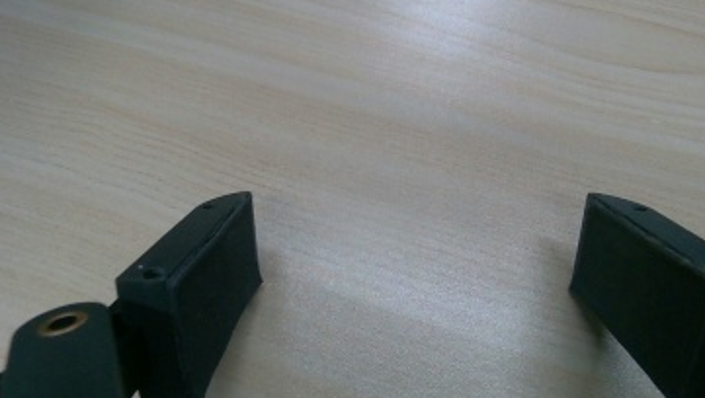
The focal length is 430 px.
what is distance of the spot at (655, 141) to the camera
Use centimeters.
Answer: 12.0
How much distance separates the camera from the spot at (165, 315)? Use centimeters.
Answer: 6.3
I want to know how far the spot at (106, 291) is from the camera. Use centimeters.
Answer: 10.9
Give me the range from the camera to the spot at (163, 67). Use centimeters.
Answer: 14.3
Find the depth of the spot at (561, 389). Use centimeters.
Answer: 9.3
